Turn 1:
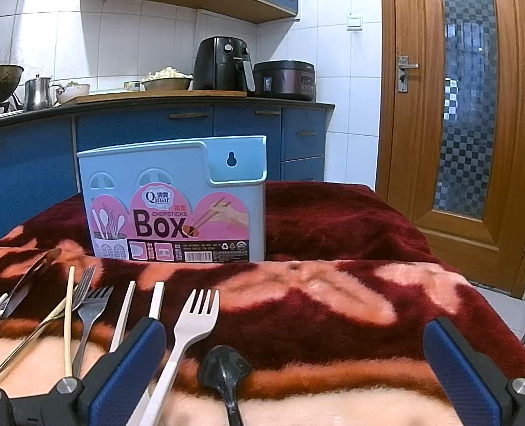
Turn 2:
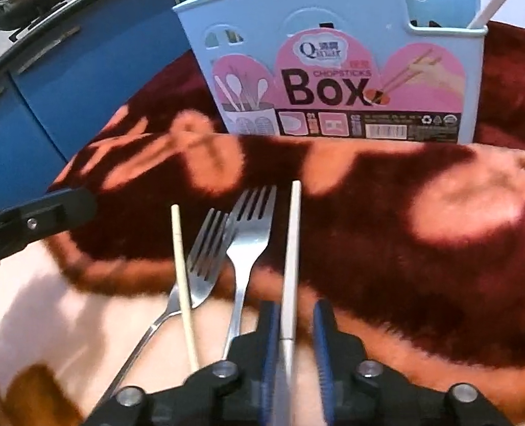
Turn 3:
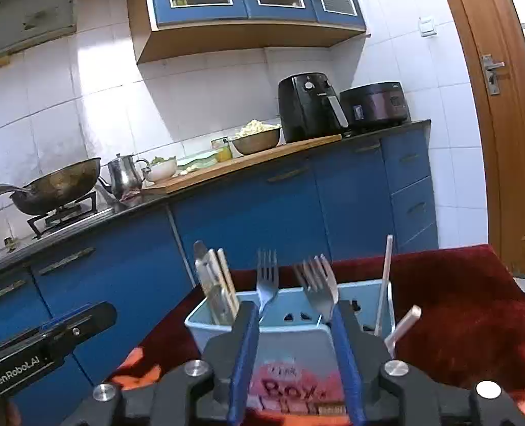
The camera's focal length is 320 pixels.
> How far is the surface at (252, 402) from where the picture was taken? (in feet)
0.9 feet
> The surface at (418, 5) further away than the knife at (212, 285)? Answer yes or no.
Yes
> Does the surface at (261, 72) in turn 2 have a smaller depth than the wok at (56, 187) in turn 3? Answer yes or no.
Yes
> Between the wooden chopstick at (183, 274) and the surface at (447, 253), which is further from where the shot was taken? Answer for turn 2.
The wooden chopstick at (183, 274)
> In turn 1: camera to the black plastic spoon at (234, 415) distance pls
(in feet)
0.4 feet
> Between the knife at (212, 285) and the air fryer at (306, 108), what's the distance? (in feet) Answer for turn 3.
3.4 feet
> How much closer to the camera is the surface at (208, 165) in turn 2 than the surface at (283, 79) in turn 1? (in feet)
3.9 feet
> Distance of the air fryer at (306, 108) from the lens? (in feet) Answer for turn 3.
3.9 feet
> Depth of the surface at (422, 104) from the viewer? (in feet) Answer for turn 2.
0.5 feet
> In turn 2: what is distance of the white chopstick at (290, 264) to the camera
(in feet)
0.4 feet
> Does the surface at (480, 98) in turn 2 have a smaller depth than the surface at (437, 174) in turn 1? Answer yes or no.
Yes
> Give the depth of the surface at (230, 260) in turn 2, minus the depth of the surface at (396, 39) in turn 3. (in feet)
-3.7 feet
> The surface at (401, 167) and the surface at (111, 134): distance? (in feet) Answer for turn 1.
4.1 feet
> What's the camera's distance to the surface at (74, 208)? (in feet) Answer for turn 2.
0.5 feet
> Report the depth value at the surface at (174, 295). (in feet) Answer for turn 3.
2.5 feet
